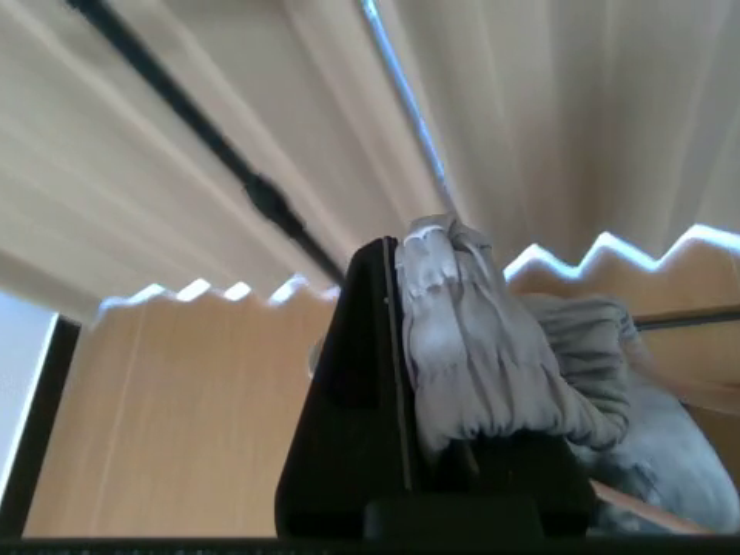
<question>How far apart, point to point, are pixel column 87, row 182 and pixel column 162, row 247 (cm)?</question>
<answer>27.8</answer>
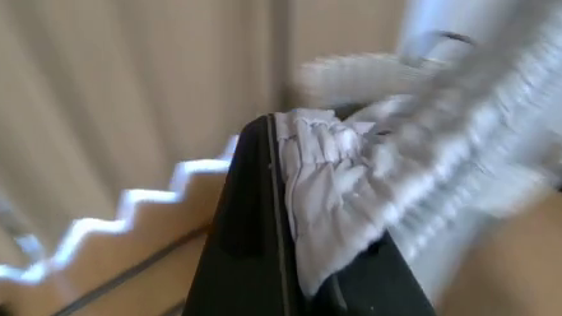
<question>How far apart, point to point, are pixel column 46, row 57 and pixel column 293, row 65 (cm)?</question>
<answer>65.3</answer>
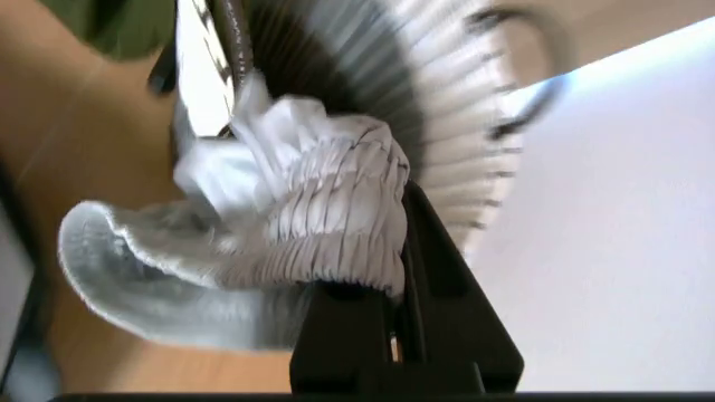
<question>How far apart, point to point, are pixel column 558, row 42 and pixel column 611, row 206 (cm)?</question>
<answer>38.5</answer>
